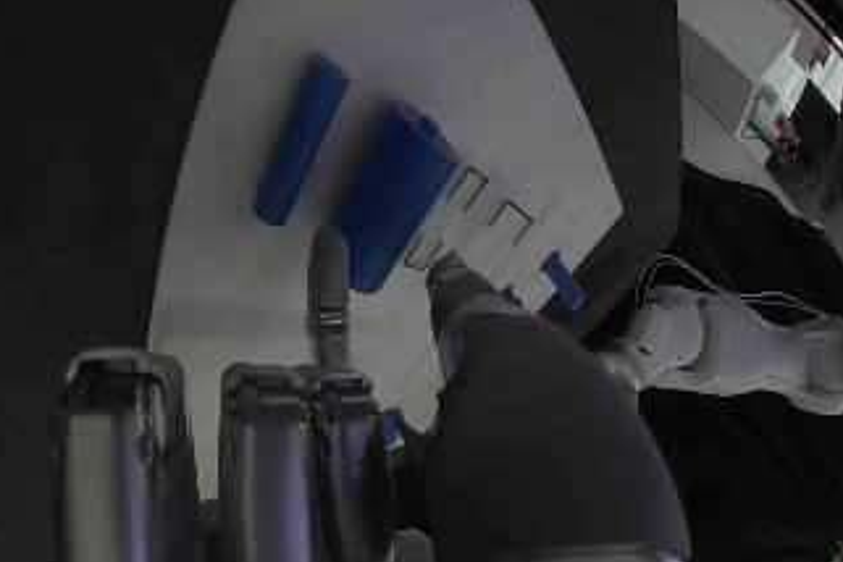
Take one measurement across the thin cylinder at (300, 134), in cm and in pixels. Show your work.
Actual span ≈ 5.1 cm
Edges: (262, 219), (332, 64)
Span in the image = √((332 - 262)² + (219 - 64)²) = 170 px
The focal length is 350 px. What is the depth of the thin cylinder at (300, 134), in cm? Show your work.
Distance from the camera = focal length · actual span / span in the image = 350 · 5.1 / 170 = 10.5 cm
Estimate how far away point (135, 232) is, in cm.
11.2
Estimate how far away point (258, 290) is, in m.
0.160
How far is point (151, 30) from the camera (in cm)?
7.3
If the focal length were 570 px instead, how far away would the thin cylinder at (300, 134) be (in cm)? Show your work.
Distance from the camera = focal length · actual span / span in the image = 570 · 5.1 / 170 = 17.1 cm
